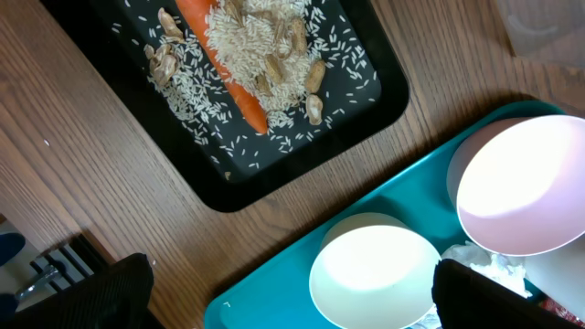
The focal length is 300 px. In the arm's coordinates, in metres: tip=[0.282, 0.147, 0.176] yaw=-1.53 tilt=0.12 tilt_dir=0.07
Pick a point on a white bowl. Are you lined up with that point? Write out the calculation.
White bowl: at (372, 270)
Spot straight below the gripper: (293, 135)
Error right in the image ≈ 0.083 m
Error up in the image ≈ -0.142 m
Image right, in the arm's axes = (cos(yaw), sin(yaw)) = (cos(-1.53), sin(-1.53)) = (0.041, -0.999)
Image up, in the arm's axes = (-sin(yaw), cos(yaw)) = (0.999, 0.041)
Move = error right × image right + error up × image up = 0.083 × (0.041, -0.999) + (-0.142) × (0.999, 0.041) = (-0.138, -0.089) m
Target = tip + move = (0.282, 0.147) + (-0.138, -0.089) = (0.144, 0.058) m
Length of the move = √((-0.138)² + (-0.089)²) = 0.164 m
Lined up (within 0.02 m)? 0.164 ≥ 0.02, so no
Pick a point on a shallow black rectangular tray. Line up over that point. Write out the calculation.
Shallow black rectangular tray: at (86, 16)
Spot straight below the gripper: (293, 135)
Error right in the image ≈ -0.165 m
Error up in the image ≈ 0.096 m
Image right, in the arm's axes = (cos(yaw), sin(yaw)) = (cos(-1.53), sin(-1.53)) = (0.041, -0.999)
Image up, in the arm's axes = (-sin(yaw), cos(yaw)) = (0.999, 0.041)
Move = error right × image right + error up × image up = -0.165 × (0.041, -0.999) + 0.096 × (0.999, 0.041) = (0.089, 0.169) m
Target = tip + move = (0.282, 0.147) + (0.089, 0.169) = (0.371, 0.316) m
Length of the move = √(0.089² + 0.169²) = 0.191 m
Lined up to begin with (within 0.02 m)? 0.191 ≥ 0.02, so no
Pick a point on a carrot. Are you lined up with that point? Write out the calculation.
Carrot: at (194, 15)
Spot straight below the gripper: (293, 135)
Error right in the image ≈ -0.071 m
Error up in the image ≈ 0.094 m
Image right, in the arm's axes = (cos(yaw), sin(yaw)) = (cos(-1.53), sin(-1.53)) = (0.041, -0.999)
Image up, in the arm's axes = (-sin(yaw), cos(yaw)) = (0.999, 0.041)
Move = error right × image right + error up × image up = -0.071 × (0.041, -0.999) + 0.094 × (0.999, 0.041) = (0.091, 0.075) m
Target = tip + move = (0.282, 0.147) + (0.091, 0.075) = (0.373, 0.222) m
Length of the move = √(0.091² + 0.075²) = 0.118 m
Lined up (within 0.02 m)? 0.118 ≥ 0.02, so no
